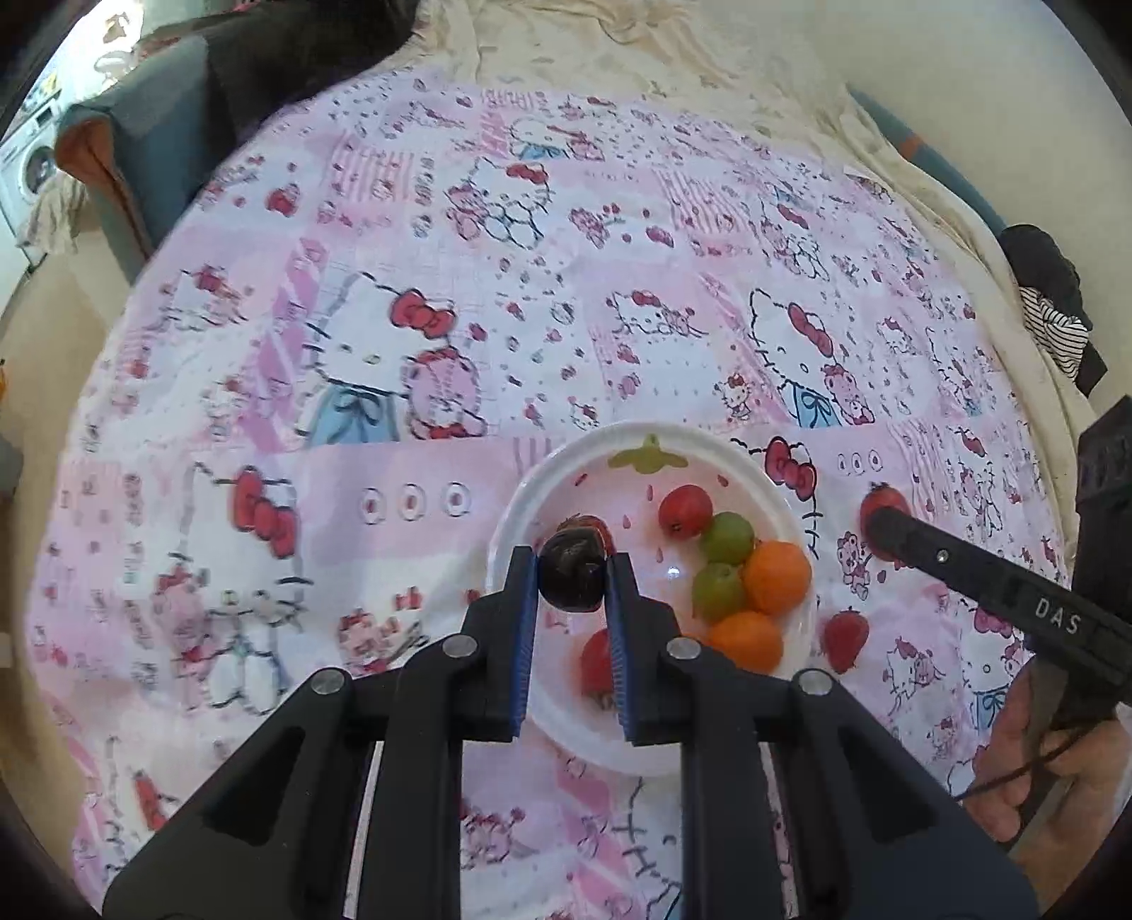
does moving the dark round fruit at (572, 560) to the cherry tomato at (685, 512) mean bringing it closer to the camera or farther from the camera?
farther

Hey, quick question: would the cherry tomato at (685, 512) be narrow enough for the gripper if the fingers open to 45 millimeters?
yes

Pretend the robot grabs the dark round fruit at (572, 560) and brings it to the strawberry at (847, 630). Does the gripper carry it left or right in the frame?
right

Does the strawberry at (847, 630) lie farther from the camera than the dark round fruit at (572, 560), or closer to it?
farther

